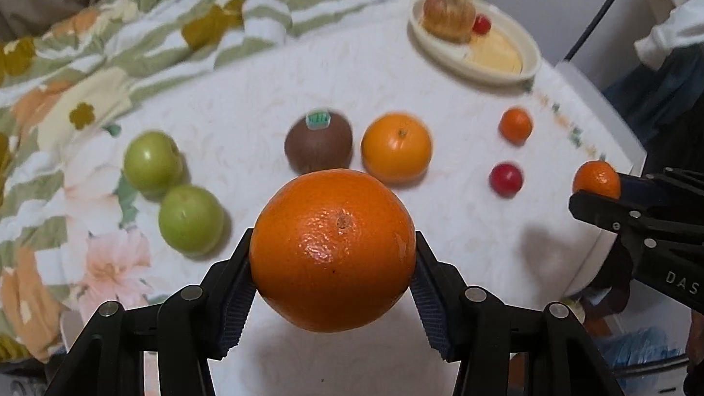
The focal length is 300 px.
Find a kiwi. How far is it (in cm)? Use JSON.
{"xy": [319, 142], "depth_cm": 22.7}
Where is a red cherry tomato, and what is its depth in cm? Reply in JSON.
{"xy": [506, 178], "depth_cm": 23.8}
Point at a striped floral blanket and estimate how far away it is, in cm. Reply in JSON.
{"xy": [94, 47], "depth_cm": 59.5}
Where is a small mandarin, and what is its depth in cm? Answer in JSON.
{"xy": [515, 125], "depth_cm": 26.8}
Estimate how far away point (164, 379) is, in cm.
4.1
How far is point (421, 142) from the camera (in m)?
0.23
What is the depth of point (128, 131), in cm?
27.0
